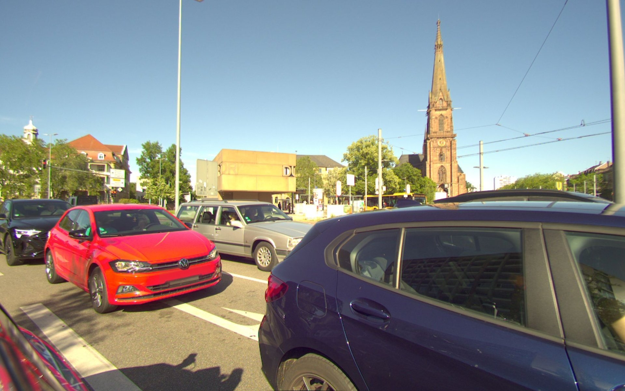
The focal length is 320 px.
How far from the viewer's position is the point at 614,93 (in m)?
6.53

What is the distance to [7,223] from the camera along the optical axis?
8.22 m

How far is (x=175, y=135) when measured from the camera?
16186 mm

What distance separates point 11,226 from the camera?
7.74 m

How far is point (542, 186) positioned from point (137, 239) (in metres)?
5.36

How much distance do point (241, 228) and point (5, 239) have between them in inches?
229

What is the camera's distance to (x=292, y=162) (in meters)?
40.8

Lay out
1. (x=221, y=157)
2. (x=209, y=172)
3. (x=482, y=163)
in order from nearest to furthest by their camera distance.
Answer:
(x=209, y=172) → (x=482, y=163) → (x=221, y=157)

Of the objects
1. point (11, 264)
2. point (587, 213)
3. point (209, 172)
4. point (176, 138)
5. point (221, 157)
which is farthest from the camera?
point (221, 157)

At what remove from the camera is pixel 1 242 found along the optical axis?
7983mm

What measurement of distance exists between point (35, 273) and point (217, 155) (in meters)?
35.1

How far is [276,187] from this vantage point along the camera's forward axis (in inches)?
1568

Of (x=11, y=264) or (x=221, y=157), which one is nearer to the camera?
(x=11, y=264)

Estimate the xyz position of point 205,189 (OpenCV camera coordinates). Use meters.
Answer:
(-4.67, -0.24, 14.86)

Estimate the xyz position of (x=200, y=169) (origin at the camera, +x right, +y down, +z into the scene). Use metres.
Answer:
(-4.84, -1.10, 14.66)

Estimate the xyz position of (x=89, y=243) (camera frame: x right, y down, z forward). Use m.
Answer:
(-3.09, 0.67, 4.59)

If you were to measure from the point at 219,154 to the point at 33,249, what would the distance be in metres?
32.7

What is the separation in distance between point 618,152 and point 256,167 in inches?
1369

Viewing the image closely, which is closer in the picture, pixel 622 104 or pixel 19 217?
pixel 622 104

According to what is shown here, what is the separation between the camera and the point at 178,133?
16.2 metres

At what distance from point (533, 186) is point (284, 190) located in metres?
36.7

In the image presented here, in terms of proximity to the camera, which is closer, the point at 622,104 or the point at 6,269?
the point at 622,104

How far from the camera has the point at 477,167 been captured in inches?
1171
